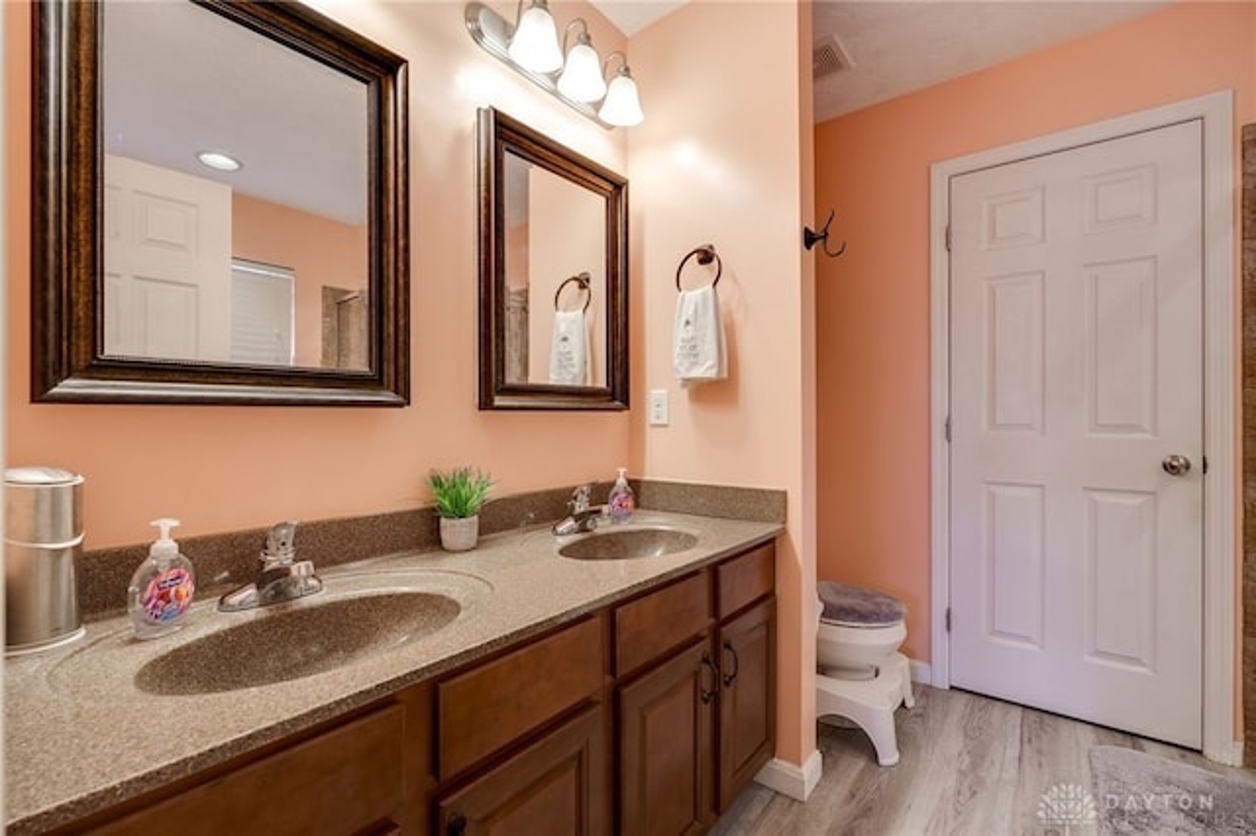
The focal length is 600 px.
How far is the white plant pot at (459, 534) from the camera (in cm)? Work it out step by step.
Endpoints: (439, 533), (479, 533)
True span ≈ 9.7 cm
Span in pixels = 479 - 439 = 40 px
Depth = focal length * true span / span in pixels = 600 * 9.7 / 40 = 145.5 cm
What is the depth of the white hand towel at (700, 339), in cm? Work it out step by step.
Endpoints: (697, 287), (701, 380)
True span ≈ 28.8 cm
Span in pixels = sqrt((701 - 697)^2 + (380 - 287)^2) = 93 px
Depth = focal length * true span / span in pixels = 600 * 28.8 / 93 = 185.8 cm
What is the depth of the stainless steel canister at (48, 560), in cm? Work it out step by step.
Endpoints: (42, 466), (42, 649)
True span ≈ 26.9 cm
Span in pixels = 649 - 466 = 183 px
Depth = focal length * true span / span in pixels = 600 * 26.9 / 183 = 88.2 cm
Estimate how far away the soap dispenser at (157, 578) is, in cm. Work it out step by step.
Endpoints: (161, 518), (160, 636)
True span ≈ 18.7 cm
Span in pixels = sqrt((161 - 160)^2 + (636 - 518)^2) = 118 px
Depth = focal length * true span / span in pixels = 600 * 18.7 / 118 = 95.1 cm
